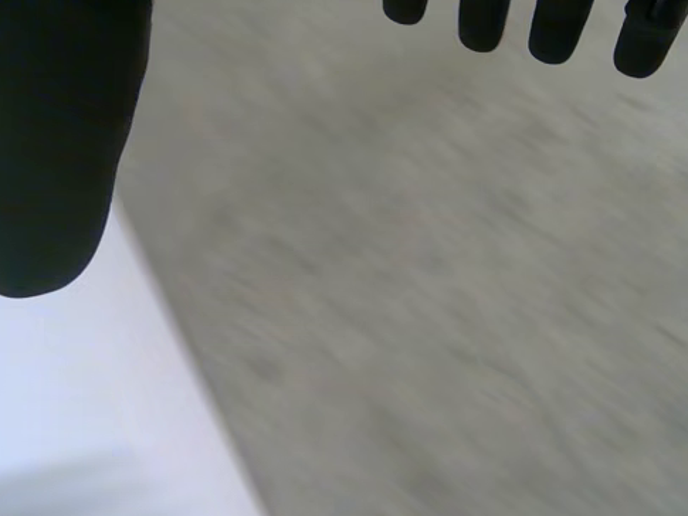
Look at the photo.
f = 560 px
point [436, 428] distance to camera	565 millimeters
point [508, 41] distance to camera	635 millimeters
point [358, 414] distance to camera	586 millimeters
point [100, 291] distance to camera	542 millimeters
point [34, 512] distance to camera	328 millimeters
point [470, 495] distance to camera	545 millimeters
